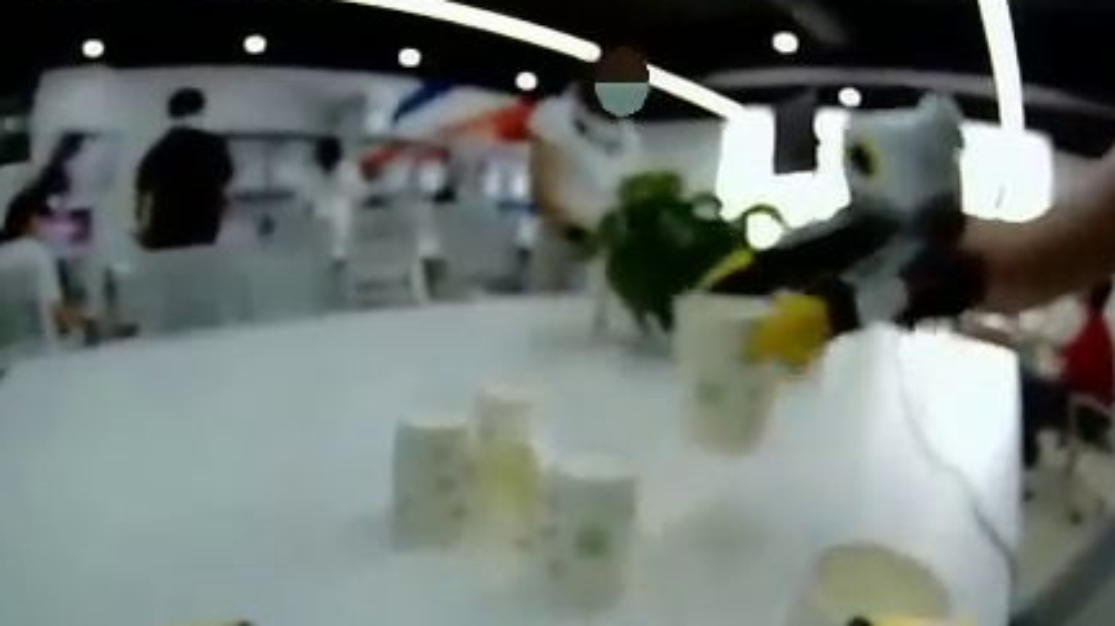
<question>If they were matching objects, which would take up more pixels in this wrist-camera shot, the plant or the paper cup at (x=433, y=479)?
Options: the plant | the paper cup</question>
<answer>the paper cup</answer>
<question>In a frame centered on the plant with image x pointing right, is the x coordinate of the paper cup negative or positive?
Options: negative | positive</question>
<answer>negative</answer>
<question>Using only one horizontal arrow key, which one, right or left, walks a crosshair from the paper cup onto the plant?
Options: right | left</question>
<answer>right</answer>
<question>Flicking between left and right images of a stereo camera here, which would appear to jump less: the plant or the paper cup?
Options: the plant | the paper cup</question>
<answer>the plant</answer>
